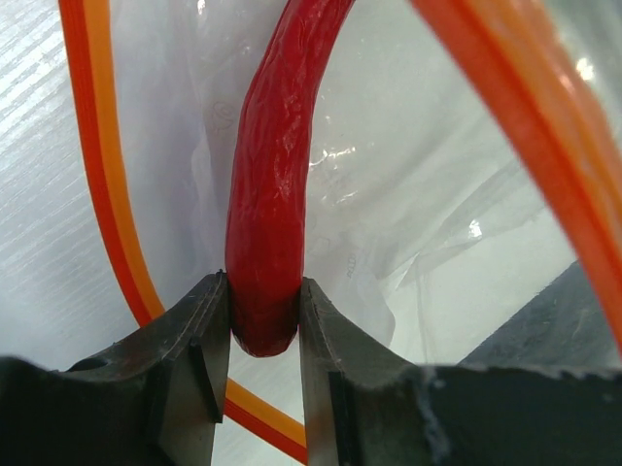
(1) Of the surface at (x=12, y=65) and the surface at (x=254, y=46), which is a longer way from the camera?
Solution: surface at (x=254, y=46)
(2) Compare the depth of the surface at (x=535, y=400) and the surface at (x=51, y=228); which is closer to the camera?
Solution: surface at (x=535, y=400)
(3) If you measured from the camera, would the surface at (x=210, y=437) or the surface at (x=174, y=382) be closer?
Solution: surface at (x=174, y=382)
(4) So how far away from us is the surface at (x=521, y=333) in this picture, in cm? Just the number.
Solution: 26.7
